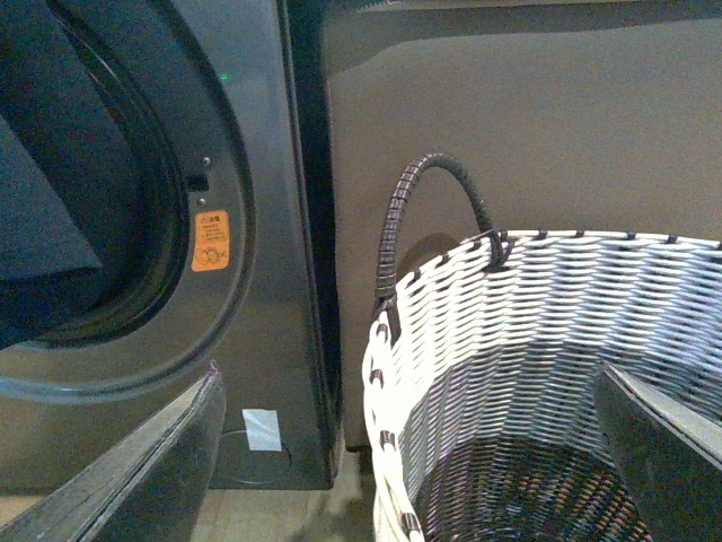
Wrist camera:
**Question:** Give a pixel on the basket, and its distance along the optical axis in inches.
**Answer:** (542, 340), 17.0 in

